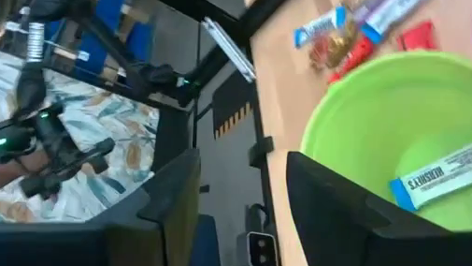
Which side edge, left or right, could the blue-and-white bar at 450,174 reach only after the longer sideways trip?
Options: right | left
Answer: left
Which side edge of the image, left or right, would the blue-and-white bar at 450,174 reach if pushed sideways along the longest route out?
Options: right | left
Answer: left
